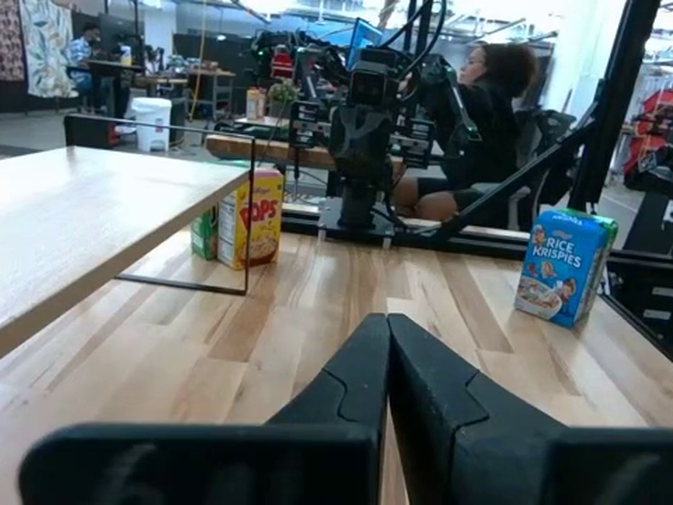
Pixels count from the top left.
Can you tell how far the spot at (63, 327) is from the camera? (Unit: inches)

17.0 in

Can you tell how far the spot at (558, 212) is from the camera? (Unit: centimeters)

52.6 cm

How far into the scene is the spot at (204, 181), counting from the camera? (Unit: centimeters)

40.9 cm

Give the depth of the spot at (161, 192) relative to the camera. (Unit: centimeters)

35.8 cm

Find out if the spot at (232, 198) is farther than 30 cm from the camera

yes

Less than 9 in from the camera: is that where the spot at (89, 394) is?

no

